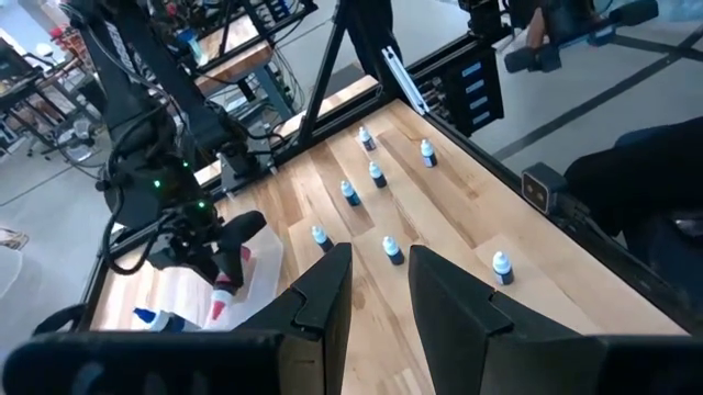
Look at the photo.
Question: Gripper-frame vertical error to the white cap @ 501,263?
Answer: A correction of 140 mm down.

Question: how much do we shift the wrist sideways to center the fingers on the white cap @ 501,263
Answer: 149 mm right.

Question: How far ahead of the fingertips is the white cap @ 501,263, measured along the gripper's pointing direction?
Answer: Roughly 243 mm ahead of the tips.

